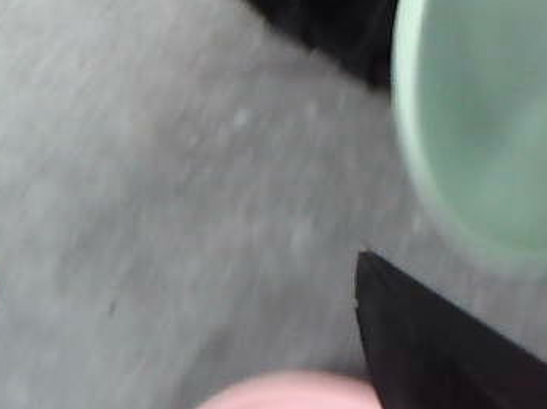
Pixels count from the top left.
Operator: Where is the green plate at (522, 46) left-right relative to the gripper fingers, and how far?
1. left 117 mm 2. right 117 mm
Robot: 2
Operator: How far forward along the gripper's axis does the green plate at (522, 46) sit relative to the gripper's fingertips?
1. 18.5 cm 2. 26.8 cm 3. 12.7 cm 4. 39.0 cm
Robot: 3
